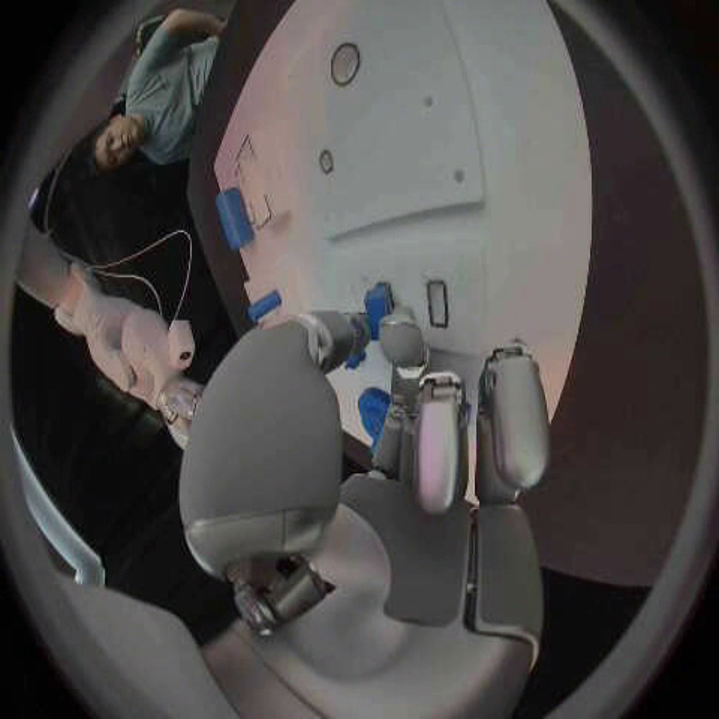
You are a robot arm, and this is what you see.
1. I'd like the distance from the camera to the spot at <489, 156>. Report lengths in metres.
It's 0.064 metres away.
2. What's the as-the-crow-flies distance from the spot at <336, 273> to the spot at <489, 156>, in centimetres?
I get 12.5 centimetres.
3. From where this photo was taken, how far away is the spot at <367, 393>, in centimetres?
21.0 centimetres, roughly.
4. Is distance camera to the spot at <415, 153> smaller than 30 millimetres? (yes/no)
No.
